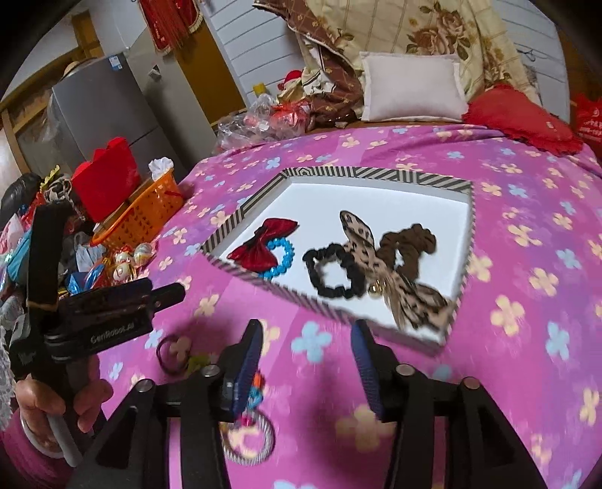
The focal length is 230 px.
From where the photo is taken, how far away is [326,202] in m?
0.350

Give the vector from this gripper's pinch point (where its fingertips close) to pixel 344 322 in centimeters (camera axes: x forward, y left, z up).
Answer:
(6.9, -3.5, -1.2)

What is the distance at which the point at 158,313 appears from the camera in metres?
0.315

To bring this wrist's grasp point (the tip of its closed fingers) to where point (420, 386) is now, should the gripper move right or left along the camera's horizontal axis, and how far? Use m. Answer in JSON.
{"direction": "right", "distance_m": 0.040}

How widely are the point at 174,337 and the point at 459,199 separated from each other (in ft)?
1.408

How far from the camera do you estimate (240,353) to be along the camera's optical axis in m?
0.088

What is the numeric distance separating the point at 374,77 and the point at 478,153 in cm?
60.8

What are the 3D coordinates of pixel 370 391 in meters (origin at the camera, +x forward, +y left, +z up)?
(0.080, -0.027, -0.049)

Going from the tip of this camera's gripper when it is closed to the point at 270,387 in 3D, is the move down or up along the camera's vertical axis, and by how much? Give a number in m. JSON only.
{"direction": "down", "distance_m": 0.072}

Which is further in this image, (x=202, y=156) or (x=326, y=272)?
(x=202, y=156)

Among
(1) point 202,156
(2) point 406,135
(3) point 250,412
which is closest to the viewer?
(3) point 250,412

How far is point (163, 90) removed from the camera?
42.60 inches

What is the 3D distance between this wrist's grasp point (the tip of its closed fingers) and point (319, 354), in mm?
82

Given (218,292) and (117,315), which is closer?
(117,315)

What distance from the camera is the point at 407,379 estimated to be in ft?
0.229

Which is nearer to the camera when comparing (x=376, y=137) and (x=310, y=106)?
(x=376, y=137)

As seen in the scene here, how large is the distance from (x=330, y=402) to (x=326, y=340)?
5.9 centimetres

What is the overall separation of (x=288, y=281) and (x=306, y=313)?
5.1cm

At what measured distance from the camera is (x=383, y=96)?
0.638 m

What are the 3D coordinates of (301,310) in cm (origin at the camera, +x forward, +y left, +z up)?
(23.6, 0.2, -4.4)

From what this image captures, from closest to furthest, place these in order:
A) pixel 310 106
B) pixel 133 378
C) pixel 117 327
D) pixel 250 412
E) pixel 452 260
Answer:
pixel 117 327 → pixel 250 412 → pixel 452 260 → pixel 133 378 → pixel 310 106

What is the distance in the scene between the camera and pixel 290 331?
8.81 inches

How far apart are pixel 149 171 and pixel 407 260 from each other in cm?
73.1

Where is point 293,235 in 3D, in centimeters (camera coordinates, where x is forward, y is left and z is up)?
(32.1, 1.3, 4.4)

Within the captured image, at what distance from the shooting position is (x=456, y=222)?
0.783 ft

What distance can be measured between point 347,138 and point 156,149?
123.4cm

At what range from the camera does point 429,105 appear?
55.8 centimetres
